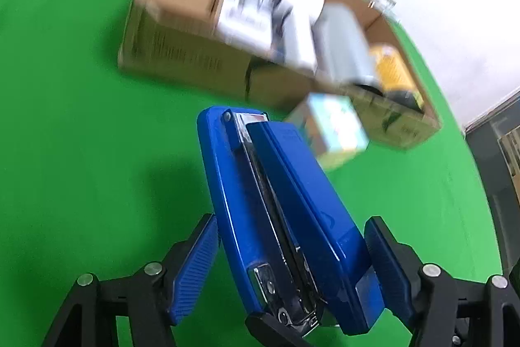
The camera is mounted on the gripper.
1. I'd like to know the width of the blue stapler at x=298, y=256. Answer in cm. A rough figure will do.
Looks like 6 cm.
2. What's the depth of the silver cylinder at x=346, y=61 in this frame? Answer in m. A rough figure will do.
I'd say 0.26 m.
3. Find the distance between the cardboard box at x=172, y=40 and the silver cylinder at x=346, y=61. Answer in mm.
They're about 178 mm apart.
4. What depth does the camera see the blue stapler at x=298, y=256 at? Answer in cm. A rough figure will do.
Around 11 cm.
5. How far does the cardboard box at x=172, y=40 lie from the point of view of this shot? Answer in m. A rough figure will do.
Close to 0.18 m.
